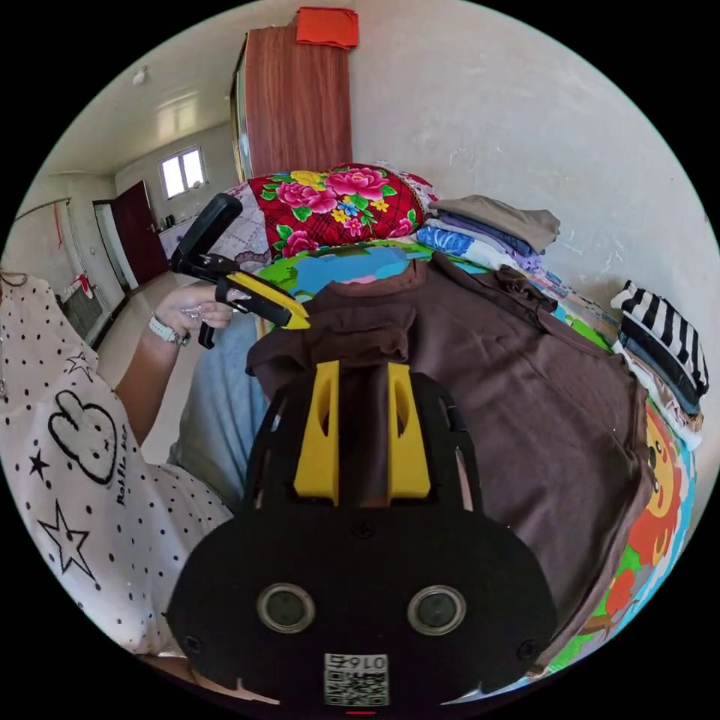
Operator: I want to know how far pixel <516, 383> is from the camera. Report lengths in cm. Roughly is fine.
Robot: 26 centimeters.
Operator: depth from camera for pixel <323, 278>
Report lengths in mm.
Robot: Somewhere near 530 millimeters.
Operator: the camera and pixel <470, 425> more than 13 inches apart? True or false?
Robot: False
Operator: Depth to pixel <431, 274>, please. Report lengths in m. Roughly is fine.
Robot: 0.51 meters, roughly.
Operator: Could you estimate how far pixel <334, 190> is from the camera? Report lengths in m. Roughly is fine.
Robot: Roughly 0.72 meters from the viewpoint.
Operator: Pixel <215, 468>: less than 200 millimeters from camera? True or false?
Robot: False
